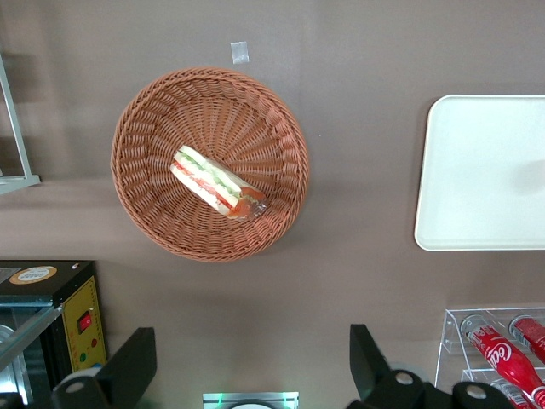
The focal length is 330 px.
From where this photo was taken, how far away is the spot at pixel 22,221 (millimetres)? Number only. 569
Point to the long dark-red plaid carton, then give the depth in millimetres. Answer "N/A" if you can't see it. N/A
the depth at the spot at pixel 209,351 (millimetres)? Number only. 646
how far between the reddish-brown wicker basket seen at 135,196 and the spot at pixel 325,153
Measure in millimetres. Number only. Answer "N/A" if you can't see it. 312
